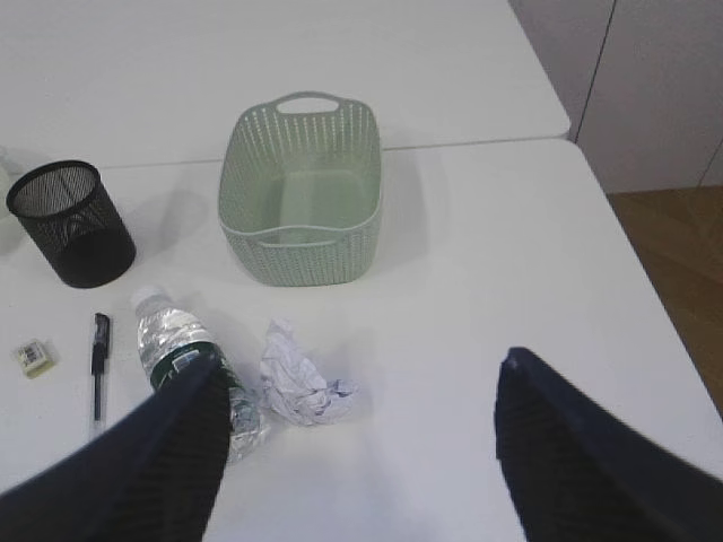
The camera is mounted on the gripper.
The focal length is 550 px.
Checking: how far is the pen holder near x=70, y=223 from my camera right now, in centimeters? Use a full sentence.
The distance from the camera to the pen holder near x=70, y=223 is 50.2cm.
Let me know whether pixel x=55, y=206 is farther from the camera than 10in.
Yes
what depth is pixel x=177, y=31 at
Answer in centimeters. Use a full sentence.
Measured from the camera, pixel x=177, y=31 is 94.2cm away.
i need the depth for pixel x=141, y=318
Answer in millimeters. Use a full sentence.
In camera coordinates, pixel x=141, y=318 has a depth of 486mm.
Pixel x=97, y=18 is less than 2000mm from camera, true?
Yes
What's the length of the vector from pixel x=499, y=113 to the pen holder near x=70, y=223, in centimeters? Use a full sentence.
The estimated distance from the pen holder near x=70, y=223 to pixel x=499, y=113 is 51.9cm.
